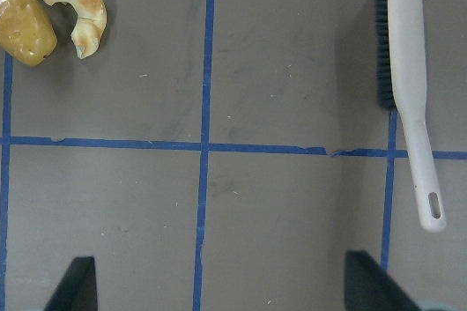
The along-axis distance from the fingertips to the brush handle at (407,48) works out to 0.31 meters.
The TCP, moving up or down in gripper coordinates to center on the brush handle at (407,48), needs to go 0.10 meters up.
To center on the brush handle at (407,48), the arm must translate right.
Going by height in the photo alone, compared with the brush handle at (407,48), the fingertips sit lower.
